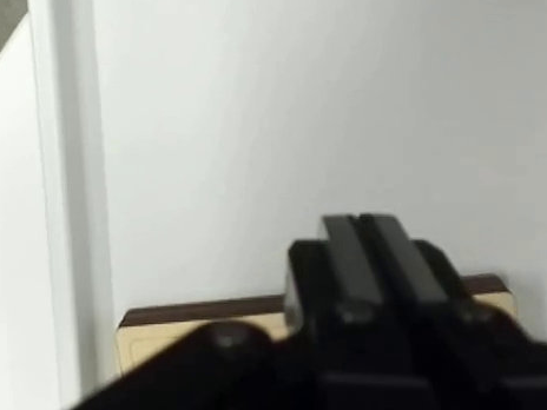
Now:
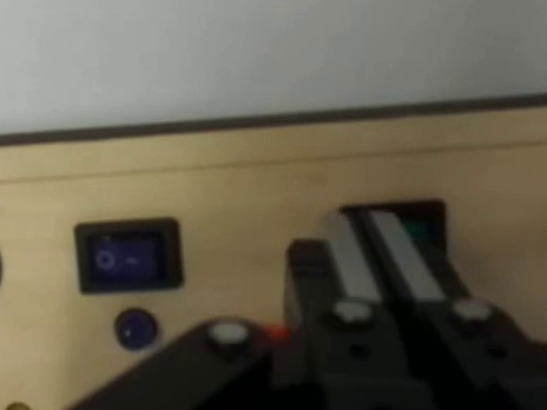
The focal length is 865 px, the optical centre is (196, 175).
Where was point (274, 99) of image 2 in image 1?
hidden
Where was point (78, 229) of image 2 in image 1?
hidden
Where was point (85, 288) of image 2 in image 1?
hidden
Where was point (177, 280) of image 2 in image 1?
hidden
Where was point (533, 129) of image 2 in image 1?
hidden
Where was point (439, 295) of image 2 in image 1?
on the gripper
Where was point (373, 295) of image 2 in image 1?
on the gripper
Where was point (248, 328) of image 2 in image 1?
on the gripper
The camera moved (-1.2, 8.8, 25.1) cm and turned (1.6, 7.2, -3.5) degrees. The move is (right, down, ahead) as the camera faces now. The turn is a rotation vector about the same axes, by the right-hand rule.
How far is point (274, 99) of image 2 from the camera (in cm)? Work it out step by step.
Match in image 1: hidden, so can't triangulate
Depth by eye ≈ 19.8 cm
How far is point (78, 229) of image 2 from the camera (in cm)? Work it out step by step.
Match in image 1: hidden, so can't triangulate
Depth by eye ≈ 17.4 cm
